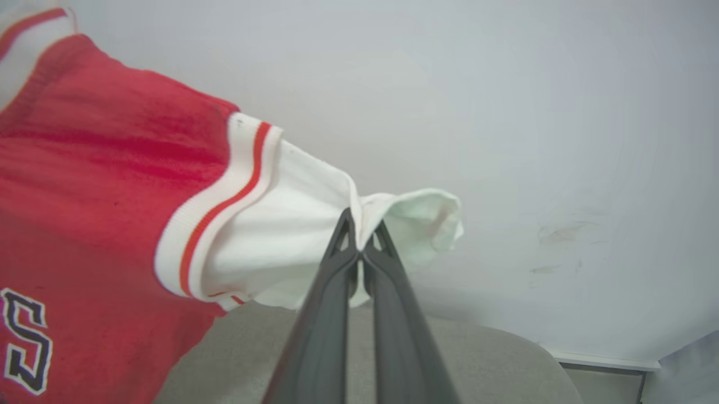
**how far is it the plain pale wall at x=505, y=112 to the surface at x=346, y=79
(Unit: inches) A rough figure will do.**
8

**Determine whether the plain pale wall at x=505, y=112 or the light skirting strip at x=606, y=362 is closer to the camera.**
plain pale wall

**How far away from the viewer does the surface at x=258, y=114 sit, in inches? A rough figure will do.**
14

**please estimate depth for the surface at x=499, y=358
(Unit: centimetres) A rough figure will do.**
38

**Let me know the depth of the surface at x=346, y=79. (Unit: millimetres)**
317

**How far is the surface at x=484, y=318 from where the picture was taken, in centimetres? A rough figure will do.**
58

